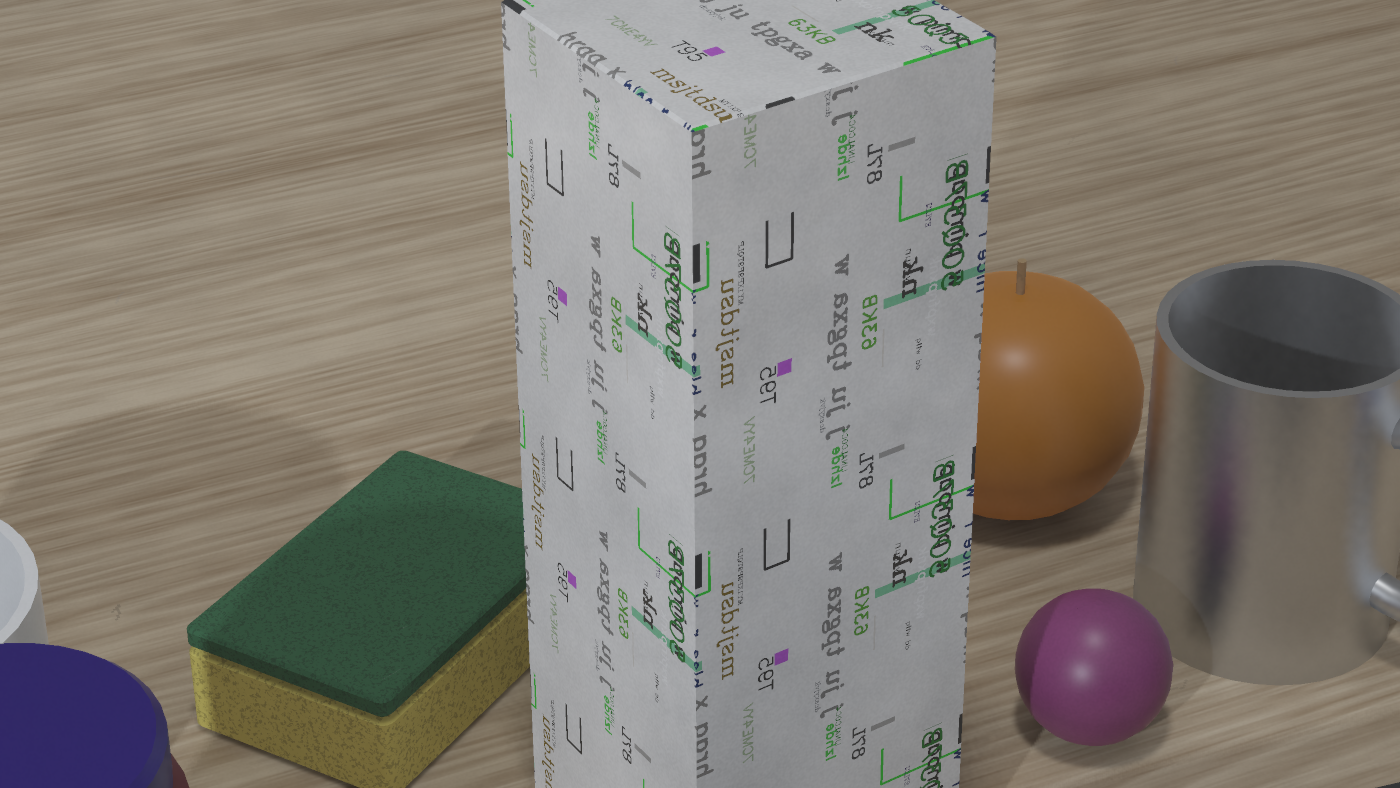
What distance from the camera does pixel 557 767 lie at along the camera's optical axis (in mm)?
748

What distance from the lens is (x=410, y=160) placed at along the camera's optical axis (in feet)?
3.489

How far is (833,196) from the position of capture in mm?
629

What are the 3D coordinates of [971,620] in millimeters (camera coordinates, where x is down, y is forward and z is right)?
(61, 837, 73)

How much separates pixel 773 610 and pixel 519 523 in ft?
0.523

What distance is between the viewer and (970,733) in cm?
79.6

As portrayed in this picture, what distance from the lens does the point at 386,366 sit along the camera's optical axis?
0.950 meters

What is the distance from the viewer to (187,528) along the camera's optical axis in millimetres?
876

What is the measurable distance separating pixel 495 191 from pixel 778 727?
0.389 meters

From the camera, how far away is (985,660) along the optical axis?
2.697 feet

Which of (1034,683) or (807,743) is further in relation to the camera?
(1034,683)

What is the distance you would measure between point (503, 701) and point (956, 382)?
0.190m

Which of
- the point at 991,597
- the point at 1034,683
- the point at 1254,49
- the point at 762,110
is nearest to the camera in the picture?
the point at 762,110

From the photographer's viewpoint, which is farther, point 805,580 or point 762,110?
point 805,580

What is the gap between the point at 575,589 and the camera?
708 millimetres

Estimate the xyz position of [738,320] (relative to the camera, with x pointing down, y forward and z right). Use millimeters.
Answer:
(-15, 630, 8)

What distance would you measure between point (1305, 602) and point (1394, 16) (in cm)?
42.0
